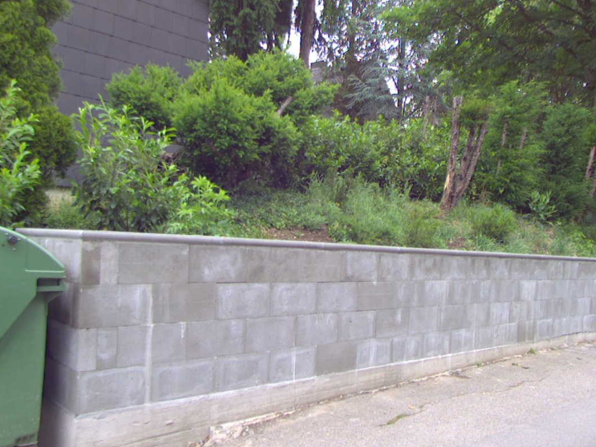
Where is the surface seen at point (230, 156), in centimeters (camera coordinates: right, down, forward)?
(-77, -73, 644)

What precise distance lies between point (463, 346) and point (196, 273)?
3.44 meters

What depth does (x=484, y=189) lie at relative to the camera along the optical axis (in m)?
11.7

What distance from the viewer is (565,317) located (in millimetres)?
7753

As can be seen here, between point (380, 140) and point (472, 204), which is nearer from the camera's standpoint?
point (380, 140)

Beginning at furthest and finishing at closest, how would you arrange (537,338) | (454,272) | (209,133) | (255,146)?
(537,338)
(255,146)
(209,133)
(454,272)

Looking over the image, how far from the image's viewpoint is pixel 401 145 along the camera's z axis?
11.5 metres

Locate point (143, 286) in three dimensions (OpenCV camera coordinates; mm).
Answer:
(-979, 381, 3512)

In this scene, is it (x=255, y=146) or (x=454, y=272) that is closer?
(x=454, y=272)

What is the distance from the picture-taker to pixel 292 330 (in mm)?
4350

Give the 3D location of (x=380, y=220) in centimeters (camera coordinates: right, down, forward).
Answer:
(112, -3, 769)

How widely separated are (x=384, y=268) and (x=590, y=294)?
484 cm

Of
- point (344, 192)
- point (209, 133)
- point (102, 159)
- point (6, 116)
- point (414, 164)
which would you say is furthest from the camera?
point (414, 164)

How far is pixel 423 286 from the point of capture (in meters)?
5.52

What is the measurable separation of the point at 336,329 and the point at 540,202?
1009 cm

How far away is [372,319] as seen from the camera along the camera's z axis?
5006 mm

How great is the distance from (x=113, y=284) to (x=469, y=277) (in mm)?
4049

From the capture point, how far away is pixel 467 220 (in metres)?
10.1

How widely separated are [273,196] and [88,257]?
443 centimetres

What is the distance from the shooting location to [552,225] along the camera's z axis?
13.3m

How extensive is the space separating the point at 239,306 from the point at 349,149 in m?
7.21

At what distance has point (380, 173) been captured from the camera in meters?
10.4

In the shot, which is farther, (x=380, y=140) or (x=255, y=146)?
(x=380, y=140)
